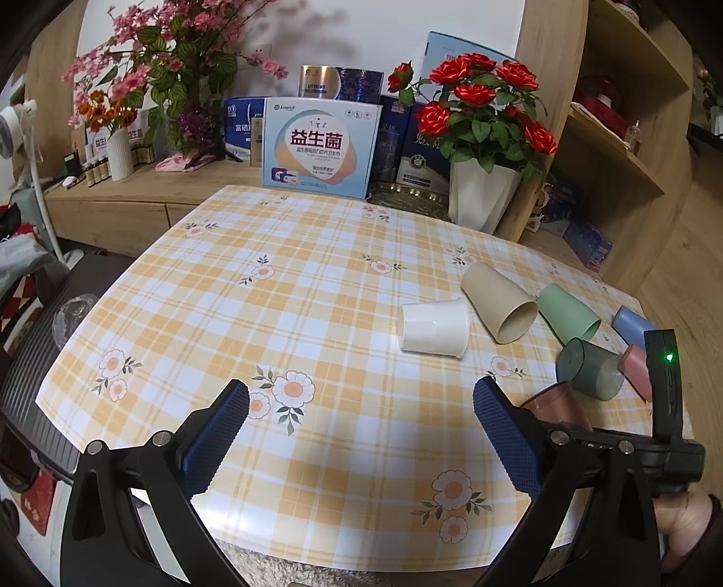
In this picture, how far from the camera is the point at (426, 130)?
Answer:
Its depth is about 44cm.
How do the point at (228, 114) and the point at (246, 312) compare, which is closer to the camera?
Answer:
The closer one is the point at (246, 312).
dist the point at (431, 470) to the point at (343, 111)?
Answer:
They're about 65cm apart.
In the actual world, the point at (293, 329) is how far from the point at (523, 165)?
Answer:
They're about 50cm apart.
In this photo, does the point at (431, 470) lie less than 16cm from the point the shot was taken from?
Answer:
no
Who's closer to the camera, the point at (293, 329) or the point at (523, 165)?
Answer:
The point at (293, 329) is closer.
